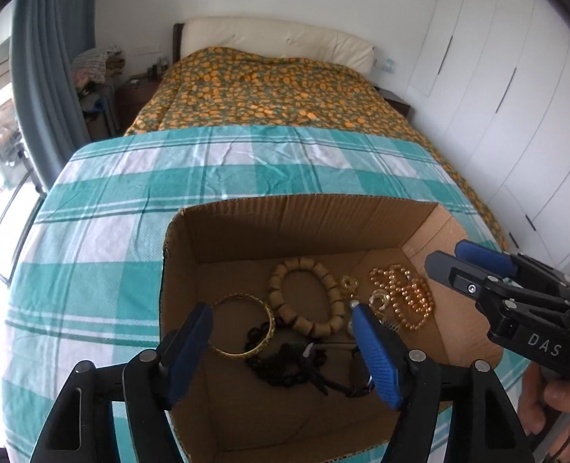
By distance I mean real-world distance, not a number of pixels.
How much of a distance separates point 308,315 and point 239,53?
1921 millimetres

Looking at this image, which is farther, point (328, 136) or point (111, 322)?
point (328, 136)

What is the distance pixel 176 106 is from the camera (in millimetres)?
1147

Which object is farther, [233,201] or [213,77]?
[213,77]

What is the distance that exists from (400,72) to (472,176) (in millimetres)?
1357

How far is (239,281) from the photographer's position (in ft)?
0.798

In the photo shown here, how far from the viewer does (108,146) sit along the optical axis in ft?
1.258

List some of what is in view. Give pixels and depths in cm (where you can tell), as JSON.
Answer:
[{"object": "amber bead strand", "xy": [405, 298]}, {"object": "wooden bead bracelet", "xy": [307, 294]}, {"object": "open box", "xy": [298, 218], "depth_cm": 22.3}, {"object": "tassel", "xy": [291, 361], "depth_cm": 18.9}, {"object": "gold bangle", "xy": [244, 329]}]

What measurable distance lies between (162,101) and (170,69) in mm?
538

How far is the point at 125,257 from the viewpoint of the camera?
24.3cm

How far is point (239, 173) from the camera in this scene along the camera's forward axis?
14.24 inches

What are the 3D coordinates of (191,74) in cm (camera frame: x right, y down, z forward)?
(-64.0, -110.2, 134.9)

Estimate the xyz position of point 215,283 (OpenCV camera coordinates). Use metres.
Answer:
(-0.070, 0.052, 0.237)

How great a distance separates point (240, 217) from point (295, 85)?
168.8cm

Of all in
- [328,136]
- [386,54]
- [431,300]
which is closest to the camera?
[431,300]

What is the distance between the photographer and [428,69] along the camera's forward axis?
176.3 centimetres

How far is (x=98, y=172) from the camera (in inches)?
12.99

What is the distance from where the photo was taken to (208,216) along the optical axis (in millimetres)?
192
